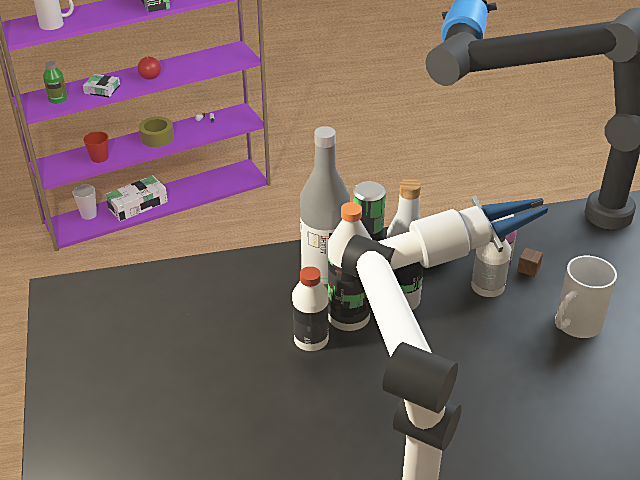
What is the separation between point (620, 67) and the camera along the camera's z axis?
55.81 inches

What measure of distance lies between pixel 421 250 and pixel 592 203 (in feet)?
1.651

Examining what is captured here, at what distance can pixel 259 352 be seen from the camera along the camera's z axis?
4.456ft

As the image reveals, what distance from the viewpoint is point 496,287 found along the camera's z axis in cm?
143.7

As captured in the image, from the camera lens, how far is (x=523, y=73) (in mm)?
3742

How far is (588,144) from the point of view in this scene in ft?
10.938

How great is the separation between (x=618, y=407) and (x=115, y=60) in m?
3.052

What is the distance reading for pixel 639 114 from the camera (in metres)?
1.450

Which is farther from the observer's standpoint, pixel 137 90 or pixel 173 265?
pixel 137 90

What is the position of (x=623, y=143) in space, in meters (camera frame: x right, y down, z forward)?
(0.501, -0.159, 1.472)

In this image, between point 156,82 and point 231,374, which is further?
point 156,82

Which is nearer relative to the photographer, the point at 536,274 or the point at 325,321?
the point at 325,321

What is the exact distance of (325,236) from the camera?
1.353 meters

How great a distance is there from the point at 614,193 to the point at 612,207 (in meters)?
0.030

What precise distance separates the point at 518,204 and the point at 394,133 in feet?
7.112

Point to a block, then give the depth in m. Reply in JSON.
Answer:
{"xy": [530, 262], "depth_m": 1.471}

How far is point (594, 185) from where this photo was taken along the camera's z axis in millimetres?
3137

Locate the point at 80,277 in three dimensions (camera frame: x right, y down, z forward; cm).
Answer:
(-40.0, 6.3, 148.9)
